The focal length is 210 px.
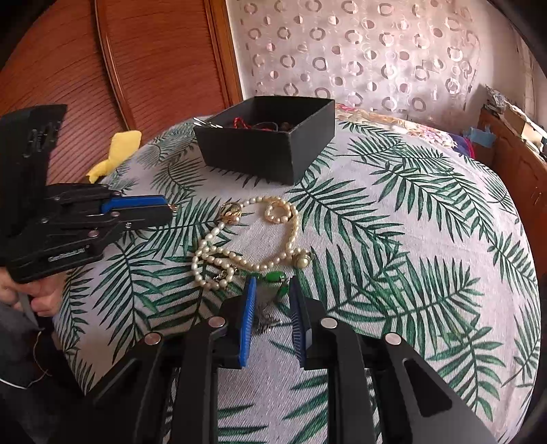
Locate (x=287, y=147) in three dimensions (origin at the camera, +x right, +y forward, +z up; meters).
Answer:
(0.012, 0.169, 0.070)

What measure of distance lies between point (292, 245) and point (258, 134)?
0.331ft

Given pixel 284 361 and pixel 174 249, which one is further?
pixel 174 249

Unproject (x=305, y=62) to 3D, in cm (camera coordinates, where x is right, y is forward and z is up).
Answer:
(30.9, 149.9, 158.3)

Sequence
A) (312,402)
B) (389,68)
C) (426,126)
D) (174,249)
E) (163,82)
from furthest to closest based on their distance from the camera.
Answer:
(389,68) → (426,126) → (163,82) → (174,249) → (312,402)

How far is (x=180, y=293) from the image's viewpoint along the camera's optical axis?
5.49 inches

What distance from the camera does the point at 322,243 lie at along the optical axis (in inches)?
6.01

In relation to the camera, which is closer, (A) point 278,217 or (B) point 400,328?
(B) point 400,328

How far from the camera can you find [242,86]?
6.372 feet

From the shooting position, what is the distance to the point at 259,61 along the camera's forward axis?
1.644 meters

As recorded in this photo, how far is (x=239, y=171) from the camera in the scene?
0.741 feet

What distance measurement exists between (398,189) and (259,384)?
0.665ft

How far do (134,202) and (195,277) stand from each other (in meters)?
0.079

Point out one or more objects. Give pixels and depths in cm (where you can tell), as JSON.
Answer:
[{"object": "pearl necklace", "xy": [294, 232]}, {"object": "wooden wall panel", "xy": [154, 68], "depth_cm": 65.1}, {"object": "black open box", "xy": [246, 157], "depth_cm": 20.3}, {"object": "gold ring", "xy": [230, 210]}]

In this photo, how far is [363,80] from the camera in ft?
4.605

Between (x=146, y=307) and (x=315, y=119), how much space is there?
0.228 meters

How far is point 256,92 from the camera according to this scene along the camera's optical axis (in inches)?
76.48

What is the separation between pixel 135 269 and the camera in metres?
0.159
